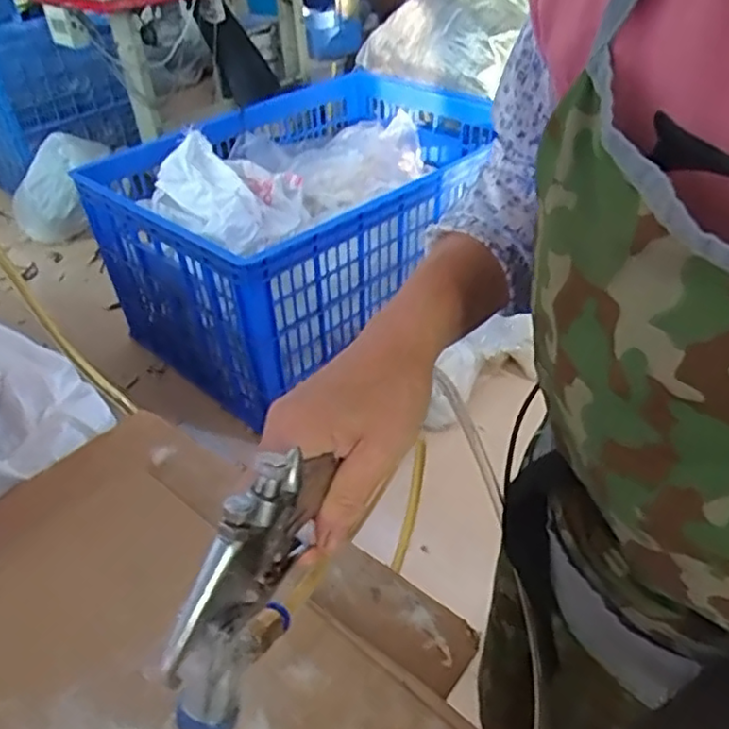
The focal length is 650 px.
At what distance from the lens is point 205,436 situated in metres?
1.602

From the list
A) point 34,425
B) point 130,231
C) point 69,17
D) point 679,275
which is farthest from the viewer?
point 69,17

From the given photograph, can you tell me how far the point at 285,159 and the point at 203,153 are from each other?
12.70 inches

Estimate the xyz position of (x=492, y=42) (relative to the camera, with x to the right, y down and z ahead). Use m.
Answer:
(0.353, -0.888, 1.808)

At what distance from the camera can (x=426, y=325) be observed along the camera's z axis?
33.5cm

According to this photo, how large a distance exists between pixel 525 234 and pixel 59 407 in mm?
516

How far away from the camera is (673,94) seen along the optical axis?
0.218 metres

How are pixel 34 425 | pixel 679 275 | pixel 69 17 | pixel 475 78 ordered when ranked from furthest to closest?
pixel 69 17
pixel 475 78
pixel 34 425
pixel 679 275

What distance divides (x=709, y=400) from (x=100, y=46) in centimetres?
261.7

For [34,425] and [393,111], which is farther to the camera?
[393,111]

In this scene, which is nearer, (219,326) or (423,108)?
(219,326)

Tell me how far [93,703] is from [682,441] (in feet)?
1.147

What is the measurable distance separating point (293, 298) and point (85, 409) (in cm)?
74.4

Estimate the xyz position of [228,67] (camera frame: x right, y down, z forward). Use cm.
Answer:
(-49.5, -108.6, 239.4)

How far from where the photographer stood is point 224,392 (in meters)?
1.616

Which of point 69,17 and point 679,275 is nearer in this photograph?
point 679,275

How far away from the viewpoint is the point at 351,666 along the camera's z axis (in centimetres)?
39.4

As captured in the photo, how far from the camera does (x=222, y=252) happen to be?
1.383 metres

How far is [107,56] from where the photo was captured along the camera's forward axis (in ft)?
7.856

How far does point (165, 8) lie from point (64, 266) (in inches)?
37.67

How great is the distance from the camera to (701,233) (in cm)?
18.9

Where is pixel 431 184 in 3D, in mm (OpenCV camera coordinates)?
(153, -413, 1502)

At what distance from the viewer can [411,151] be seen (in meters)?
1.966
